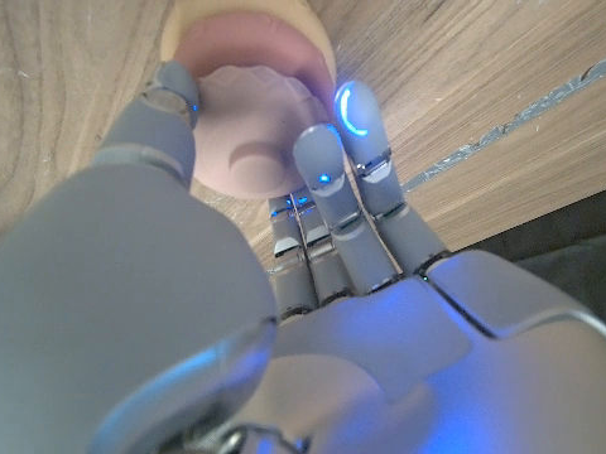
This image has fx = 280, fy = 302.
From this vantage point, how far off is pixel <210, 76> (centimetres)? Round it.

approximately 12 centimetres

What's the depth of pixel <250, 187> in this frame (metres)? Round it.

approximately 0.13 metres

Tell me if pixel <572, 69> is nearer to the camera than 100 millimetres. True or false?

false

